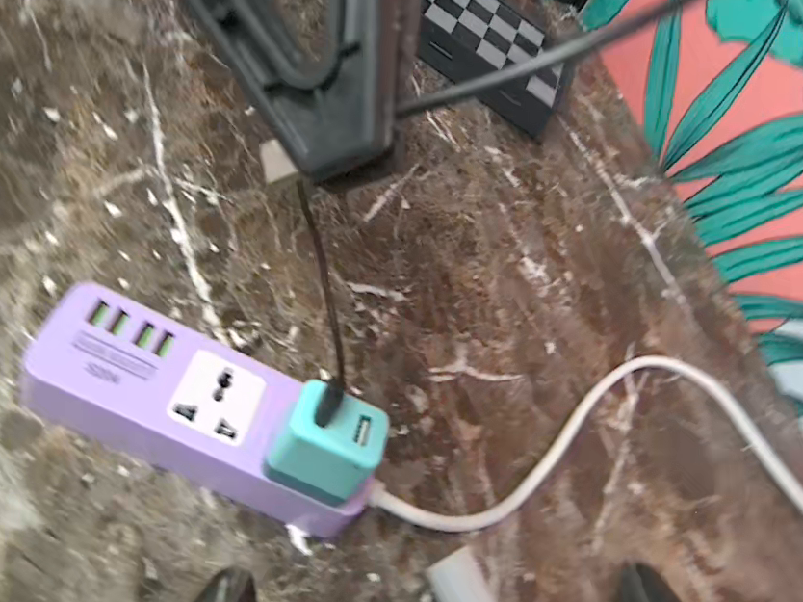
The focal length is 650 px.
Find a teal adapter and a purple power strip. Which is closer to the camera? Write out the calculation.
Teal adapter: at (327, 442), depth: about 25.6 cm
Purple power strip: at (154, 379), depth: about 28.3 cm
Depths: 25.6 < 28.3
Closer: teal adapter
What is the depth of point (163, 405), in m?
0.280
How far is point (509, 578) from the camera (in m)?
0.345
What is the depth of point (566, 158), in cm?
61.4
